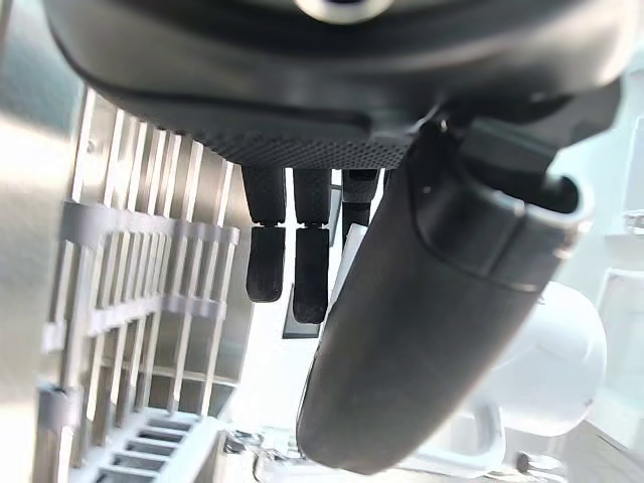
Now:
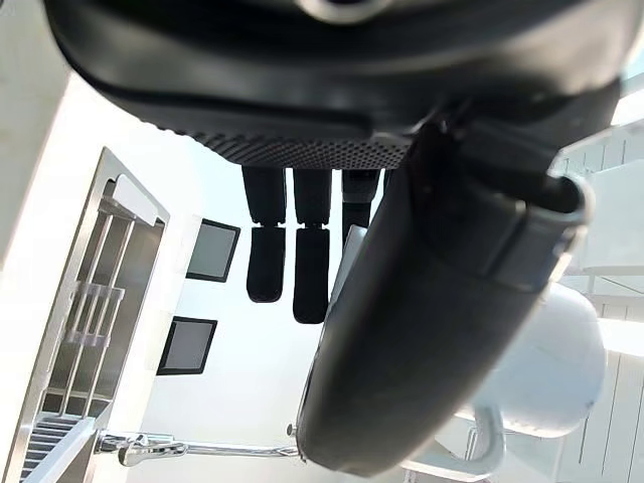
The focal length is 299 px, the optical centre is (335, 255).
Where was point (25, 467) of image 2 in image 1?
out of view
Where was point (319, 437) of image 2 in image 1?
on the gripper
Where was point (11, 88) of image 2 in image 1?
out of view
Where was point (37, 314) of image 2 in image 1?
out of view
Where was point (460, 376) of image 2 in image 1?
on the gripper
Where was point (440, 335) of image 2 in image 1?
on the gripper
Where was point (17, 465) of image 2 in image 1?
out of view
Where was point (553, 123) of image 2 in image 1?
on the gripper
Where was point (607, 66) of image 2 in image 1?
on the gripper
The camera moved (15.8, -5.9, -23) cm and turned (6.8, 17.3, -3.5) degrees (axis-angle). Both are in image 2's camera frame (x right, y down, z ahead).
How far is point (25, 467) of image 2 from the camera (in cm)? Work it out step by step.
In image 1: out of view, so can't triangulate
Depth by eye ≈ 33.7 cm
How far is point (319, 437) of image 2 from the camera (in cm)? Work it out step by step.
In image 1: it moves with the camera, so can't triangulate
Depth by eye ≈ 7.4 cm
